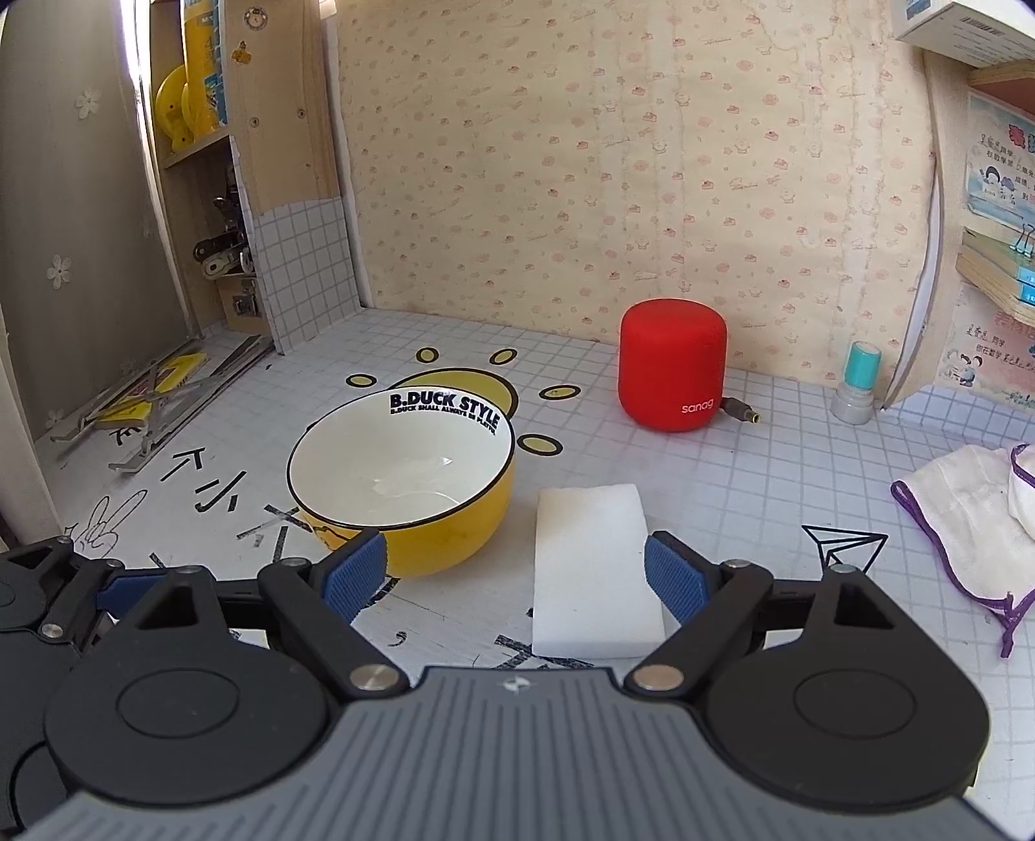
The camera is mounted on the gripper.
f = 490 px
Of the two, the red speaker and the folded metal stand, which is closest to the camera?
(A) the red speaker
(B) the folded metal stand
A
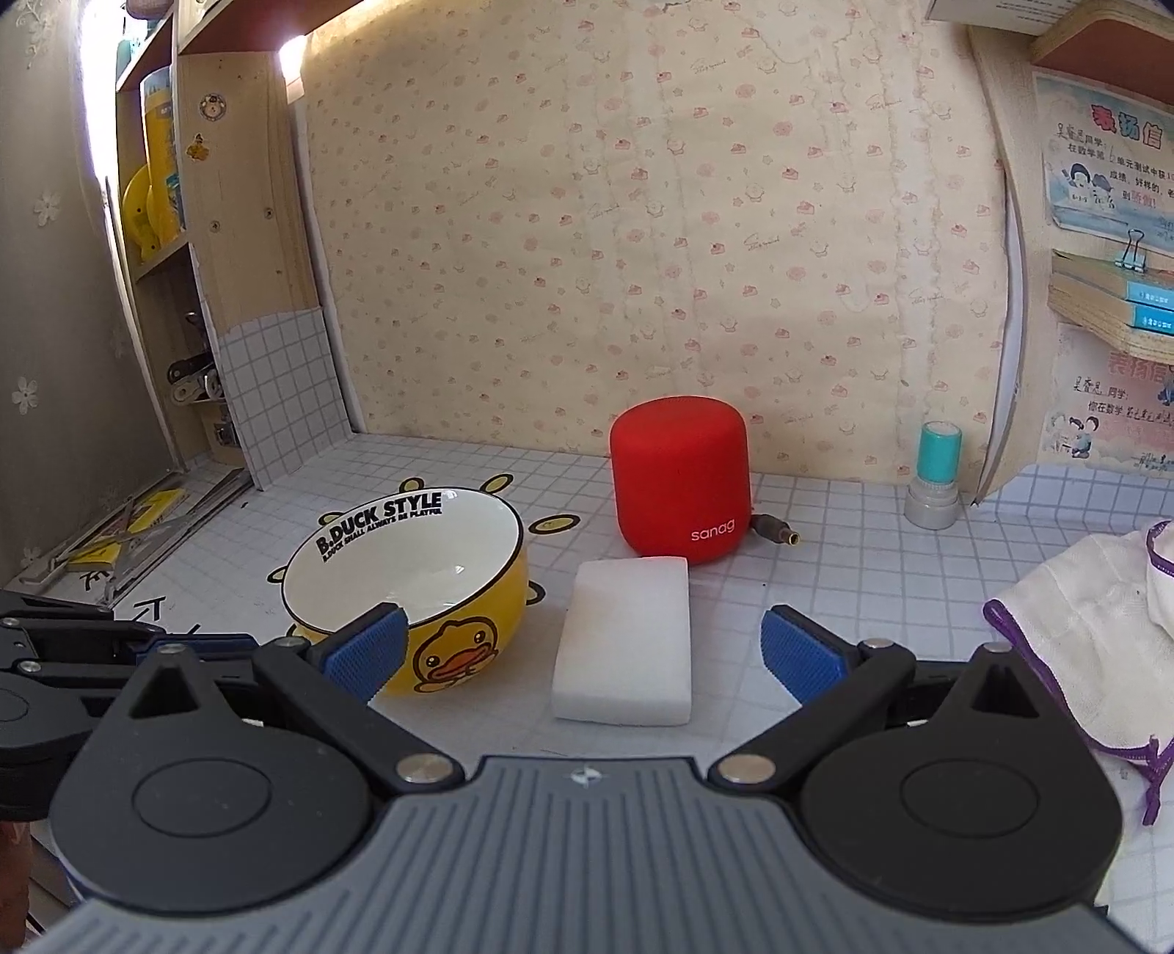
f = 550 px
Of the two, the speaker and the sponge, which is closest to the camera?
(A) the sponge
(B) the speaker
A
